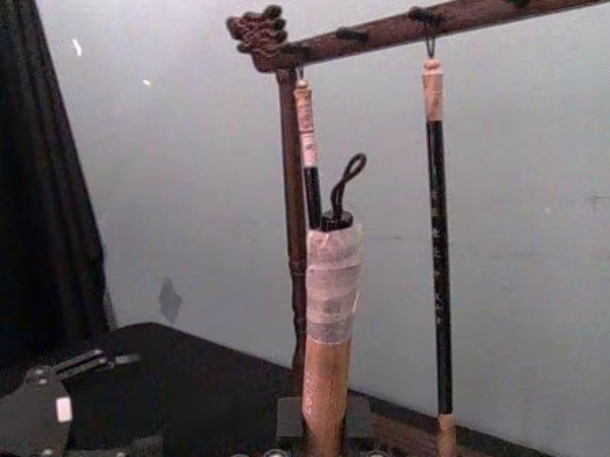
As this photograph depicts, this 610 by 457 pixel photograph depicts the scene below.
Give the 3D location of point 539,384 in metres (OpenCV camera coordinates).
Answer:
(0.195, 0.130, 0.442)

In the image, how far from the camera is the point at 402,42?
0.881 feet

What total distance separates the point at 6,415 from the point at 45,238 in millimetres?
632

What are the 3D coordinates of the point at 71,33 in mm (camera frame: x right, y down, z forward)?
(-366, -306, 838)

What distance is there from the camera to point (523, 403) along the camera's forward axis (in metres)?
0.455

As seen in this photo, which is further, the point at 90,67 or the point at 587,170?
the point at 90,67

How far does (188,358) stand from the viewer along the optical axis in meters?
0.705

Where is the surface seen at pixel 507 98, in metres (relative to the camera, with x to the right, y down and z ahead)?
(0.153, -0.099, 0.410)

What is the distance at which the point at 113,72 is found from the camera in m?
0.781

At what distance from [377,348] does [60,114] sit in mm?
672

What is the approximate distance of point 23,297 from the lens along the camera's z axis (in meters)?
0.901

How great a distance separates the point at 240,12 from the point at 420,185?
279 mm

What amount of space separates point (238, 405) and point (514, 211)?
346mm

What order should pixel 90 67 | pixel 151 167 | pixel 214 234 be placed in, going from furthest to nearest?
pixel 90 67 → pixel 151 167 → pixel 214 234

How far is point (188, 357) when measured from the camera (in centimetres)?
71.0

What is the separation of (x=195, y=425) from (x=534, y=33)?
1.534 feet

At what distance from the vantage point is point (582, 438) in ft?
1.400

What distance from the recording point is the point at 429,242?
0.485 m

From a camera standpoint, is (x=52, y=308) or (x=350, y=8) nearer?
(x=350, y=8)

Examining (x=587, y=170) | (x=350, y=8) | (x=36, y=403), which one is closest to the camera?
(x=36, y=403)

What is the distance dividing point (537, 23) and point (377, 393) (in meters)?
0.379

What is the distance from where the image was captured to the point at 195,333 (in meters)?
0.788

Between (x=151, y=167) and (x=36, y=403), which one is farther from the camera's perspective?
(x=151, y=167)
